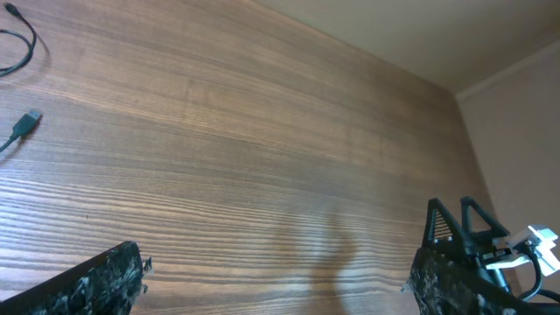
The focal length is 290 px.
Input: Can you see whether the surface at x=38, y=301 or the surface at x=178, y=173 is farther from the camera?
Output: the surface at x=178, y=173
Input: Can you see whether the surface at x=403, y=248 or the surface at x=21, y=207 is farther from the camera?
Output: the surface at x=403, y=248
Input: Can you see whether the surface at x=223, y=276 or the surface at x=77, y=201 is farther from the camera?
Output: the surface at x=223, y=276
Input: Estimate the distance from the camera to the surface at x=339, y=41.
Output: 78.7 centimeters
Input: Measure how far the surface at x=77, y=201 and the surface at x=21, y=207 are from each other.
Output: 5.4 centimeters
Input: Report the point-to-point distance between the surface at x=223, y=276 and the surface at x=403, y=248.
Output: 41.1 centimeters
